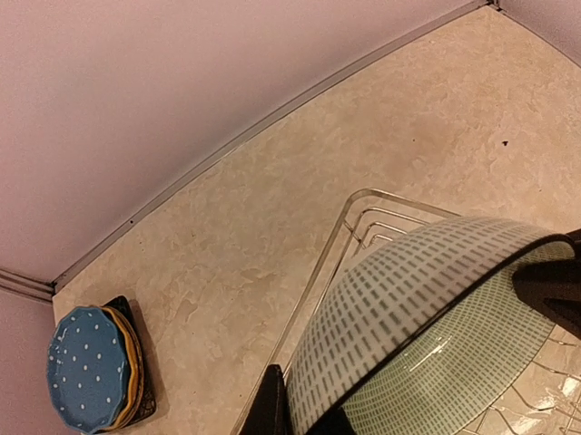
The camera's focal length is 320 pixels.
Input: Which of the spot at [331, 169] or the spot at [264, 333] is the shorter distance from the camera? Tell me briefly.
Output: Going with the spot at [264, 333].
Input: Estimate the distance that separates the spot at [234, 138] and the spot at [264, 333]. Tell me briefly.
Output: Around 12.5 inches, point to point.
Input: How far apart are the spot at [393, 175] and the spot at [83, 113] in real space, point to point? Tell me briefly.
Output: 17.0 inches or so.
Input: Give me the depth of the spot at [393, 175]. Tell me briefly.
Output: Roughly 15.9 inches from the viewpoint.
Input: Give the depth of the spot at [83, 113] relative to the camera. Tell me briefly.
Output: It's roughly 14.4 inches from the lens.
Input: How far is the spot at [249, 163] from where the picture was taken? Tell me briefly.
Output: Around 19.2 inches.
